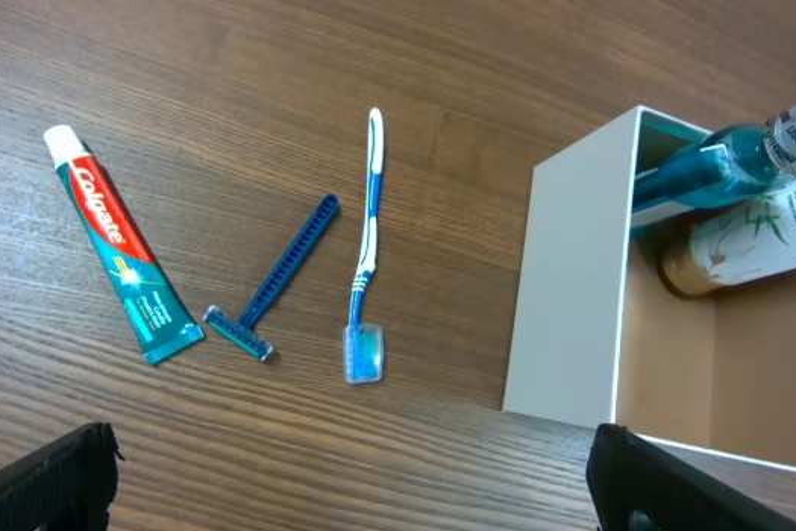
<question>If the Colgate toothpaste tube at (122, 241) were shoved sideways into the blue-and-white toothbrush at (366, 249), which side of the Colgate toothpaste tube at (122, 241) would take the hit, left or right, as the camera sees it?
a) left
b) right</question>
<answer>b</answer>
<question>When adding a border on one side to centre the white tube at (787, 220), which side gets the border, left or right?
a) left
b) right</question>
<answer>b</answer>
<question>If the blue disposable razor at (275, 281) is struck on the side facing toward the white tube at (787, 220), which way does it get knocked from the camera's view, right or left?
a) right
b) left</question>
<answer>b</answer>
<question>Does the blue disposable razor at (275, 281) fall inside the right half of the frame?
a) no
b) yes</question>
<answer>a</answer>
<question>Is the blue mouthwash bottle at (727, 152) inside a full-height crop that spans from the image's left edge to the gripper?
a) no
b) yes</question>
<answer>a</answer>
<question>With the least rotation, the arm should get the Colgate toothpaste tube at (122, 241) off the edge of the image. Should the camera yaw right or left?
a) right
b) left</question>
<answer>a</answer>
